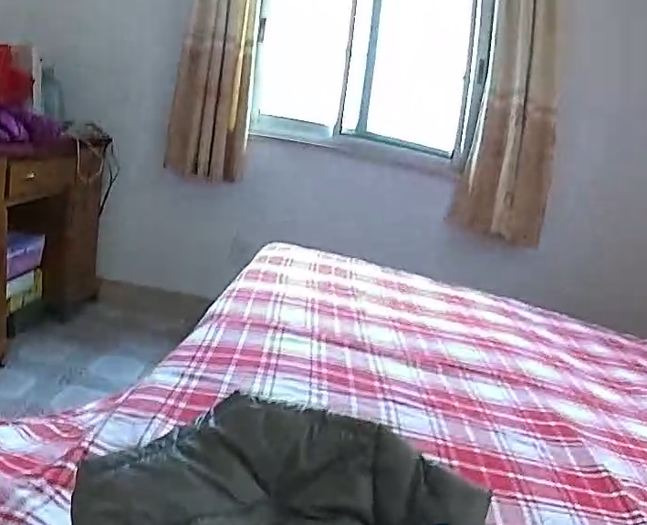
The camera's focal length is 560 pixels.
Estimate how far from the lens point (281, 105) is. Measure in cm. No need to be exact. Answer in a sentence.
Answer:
In this image, the depth of point (281, 105) is roughly 241 centimeters.
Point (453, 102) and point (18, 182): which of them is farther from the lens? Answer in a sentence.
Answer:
Measured from the camera, the farther of point (453, 102) and point (18, 182) is point (453, 102).
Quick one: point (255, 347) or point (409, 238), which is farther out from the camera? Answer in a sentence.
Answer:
Of the two, point (409, 238) and point (255, 347), the farther is point (409, 238).
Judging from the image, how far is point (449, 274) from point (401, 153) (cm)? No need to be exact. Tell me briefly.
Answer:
The straight-line distance between point (449, 274) and point (401, 153) is 54 centimeters.
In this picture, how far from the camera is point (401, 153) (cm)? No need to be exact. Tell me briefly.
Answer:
The scene depth at point (401, 153) is 234 centimeters.
